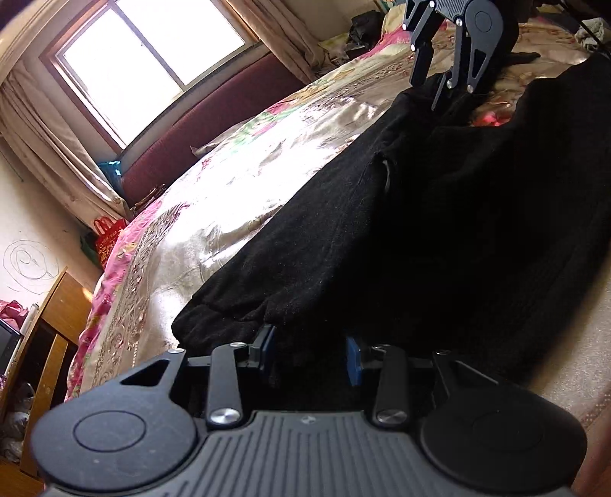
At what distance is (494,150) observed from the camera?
163 mm

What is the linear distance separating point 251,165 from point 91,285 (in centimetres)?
196.8

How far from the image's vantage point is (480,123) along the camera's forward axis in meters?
0.267

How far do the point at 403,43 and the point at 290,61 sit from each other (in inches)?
51.38

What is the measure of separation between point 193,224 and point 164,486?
486 mm

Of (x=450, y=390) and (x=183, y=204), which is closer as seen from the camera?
(x=450, y=390)

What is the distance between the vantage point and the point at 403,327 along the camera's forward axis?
6.02 inches

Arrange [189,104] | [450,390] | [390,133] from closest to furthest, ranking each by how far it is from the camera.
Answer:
[450,390], [390,133], [189,104]

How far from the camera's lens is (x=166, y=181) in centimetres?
184.7

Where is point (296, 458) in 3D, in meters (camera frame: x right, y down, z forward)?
(-0.002, 0.038, 0.047)

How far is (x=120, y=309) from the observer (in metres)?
0.517

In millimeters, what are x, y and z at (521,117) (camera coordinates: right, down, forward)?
(176, -122, 161)

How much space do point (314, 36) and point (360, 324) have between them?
2376 mm

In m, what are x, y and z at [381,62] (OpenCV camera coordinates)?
(0.229, -0.626, 0.696)

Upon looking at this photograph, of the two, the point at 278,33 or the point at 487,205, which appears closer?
the point at 487,205

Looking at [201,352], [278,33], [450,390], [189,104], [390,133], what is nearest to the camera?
[450,390]

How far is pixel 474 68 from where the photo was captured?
0.497 ft

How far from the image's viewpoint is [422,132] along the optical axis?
22.1cm

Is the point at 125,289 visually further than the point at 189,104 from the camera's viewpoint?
No

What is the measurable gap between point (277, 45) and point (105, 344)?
6.953 ft

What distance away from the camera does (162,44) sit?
1543 mm

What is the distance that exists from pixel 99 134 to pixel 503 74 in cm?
250.4

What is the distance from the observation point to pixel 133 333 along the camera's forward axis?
0.380 m
